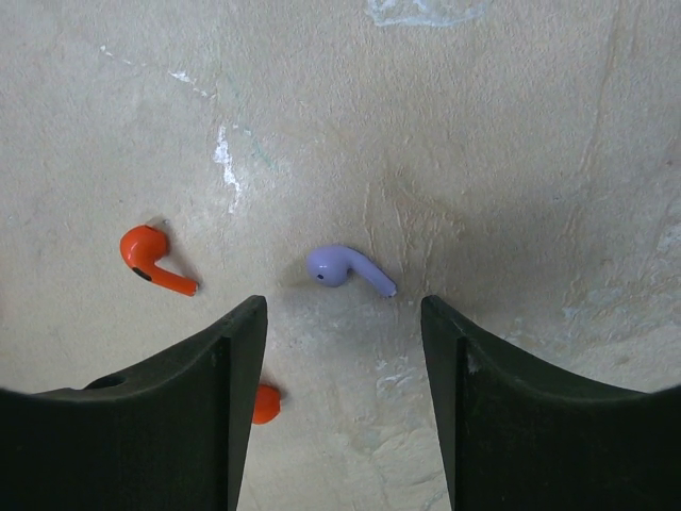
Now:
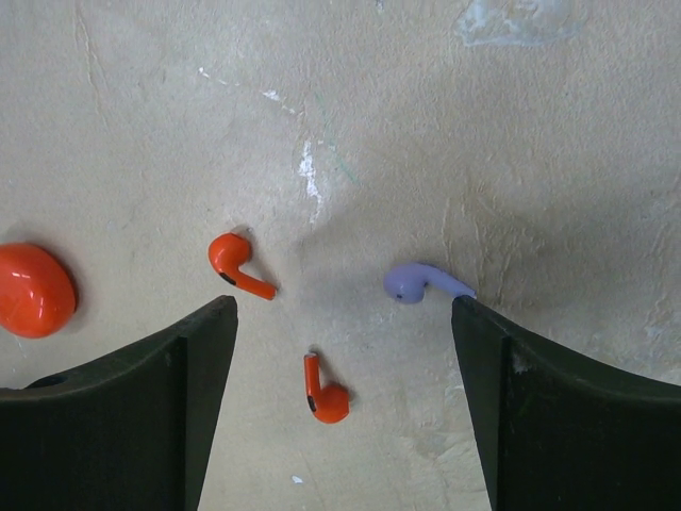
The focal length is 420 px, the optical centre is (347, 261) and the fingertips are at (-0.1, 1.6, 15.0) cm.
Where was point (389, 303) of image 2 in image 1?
[315, 294]
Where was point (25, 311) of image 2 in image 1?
out of view
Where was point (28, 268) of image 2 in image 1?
out of view
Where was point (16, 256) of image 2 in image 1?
out of view
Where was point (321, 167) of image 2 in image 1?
[238, 153]
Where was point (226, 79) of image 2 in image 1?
[131, 58]
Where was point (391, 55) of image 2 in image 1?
[302, 35]
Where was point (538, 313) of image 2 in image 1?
[463, 299]
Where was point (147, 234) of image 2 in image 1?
[53, 230]
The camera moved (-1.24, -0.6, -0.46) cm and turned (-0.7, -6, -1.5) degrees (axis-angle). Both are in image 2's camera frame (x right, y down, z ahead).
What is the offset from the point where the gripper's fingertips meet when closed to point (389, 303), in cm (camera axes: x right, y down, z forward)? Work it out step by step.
Match in image 1: (315, 294)
Lens distortion: small
Corrected for the turn = (315, 294) rotated by (0.7, 6, 1.5) degrees = (358, 288)
Disparity in x = 358 − 389 = -31 px
Pixels from centre = 358 − 347 = 11 px
Depth = (focal length × move right − pixels from centre × move ahead) / disparity = (420 × (-1.24) − 11 × (-0.46)) / (-31) = (-520.8 − (-5.06)) / (-31) = -515.74 / (-31) = 16.6 cm
Right of the camera = (x − centre x) × depth / focal length = (389 − 347) × 16.6 / 420 = 1.7 cm
Down from the camera = (y − centre y) × depth / focal length = (303 − 261) × 16.6 / 420 = 1.7 cm
From the fingertips = (right, down, depth) − fingertips = (1.7, 1.7, 16.6) − (-0.1, 1.6, 15.0) = (1.8, 0.1, 1.6) cm
Between the fingers? maybe
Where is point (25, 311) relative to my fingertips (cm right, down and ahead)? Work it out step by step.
Match in image 1: out of view, so can't triangulate
Depth ≈ 19.6 cm
Right of the camera ≈ -15.3 cm
Down from the camera ≈ 2.4 cm
From the fingertips = (right, down, depth) − fingertips = (-15.3, 2.4, 19.6) − (-0.1, 1.6, 15.0) = (-15.2, 0.8, 4.6) cm
Between the fingers? no
